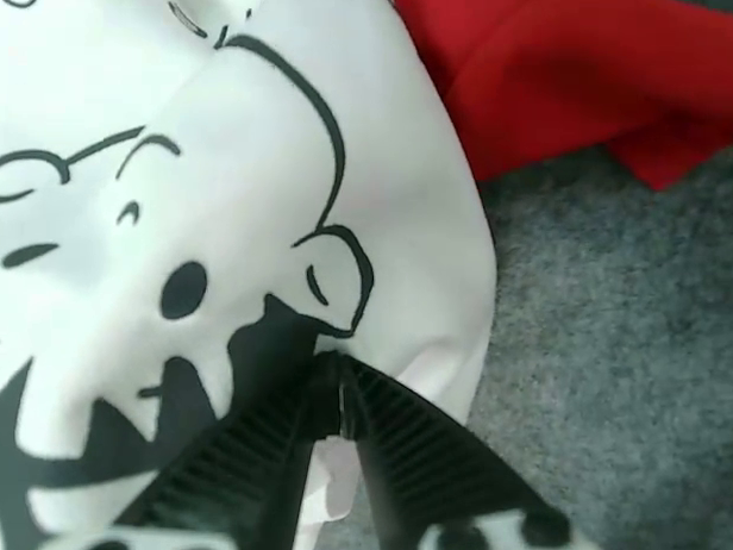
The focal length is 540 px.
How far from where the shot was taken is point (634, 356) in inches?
7.36

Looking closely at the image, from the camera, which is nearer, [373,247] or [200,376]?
[200,376]

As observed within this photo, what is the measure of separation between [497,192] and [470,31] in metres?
0.057

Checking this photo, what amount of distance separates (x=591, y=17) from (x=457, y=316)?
0.077m

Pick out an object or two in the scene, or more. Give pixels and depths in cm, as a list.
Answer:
- white shirt (168, 133): 10.1 cm

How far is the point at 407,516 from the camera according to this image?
0.083 m

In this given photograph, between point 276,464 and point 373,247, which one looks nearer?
point 276,464

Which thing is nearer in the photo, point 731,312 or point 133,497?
point 133,497

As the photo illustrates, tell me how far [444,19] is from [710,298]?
12.8 cm

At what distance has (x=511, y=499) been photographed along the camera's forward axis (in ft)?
0.278

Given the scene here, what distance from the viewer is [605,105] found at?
0.451 ft

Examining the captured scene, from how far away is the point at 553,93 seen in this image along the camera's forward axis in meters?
0.136

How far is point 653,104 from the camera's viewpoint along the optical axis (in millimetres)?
135

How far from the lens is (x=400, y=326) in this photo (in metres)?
0.130

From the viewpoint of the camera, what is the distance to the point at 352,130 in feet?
0.358

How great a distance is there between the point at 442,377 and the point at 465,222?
0.133 ft

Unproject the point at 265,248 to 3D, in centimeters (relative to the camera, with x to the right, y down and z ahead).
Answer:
(-2.0, -0.5, 10.5)

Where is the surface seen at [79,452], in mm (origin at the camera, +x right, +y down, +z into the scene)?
(-47, 29, 89)
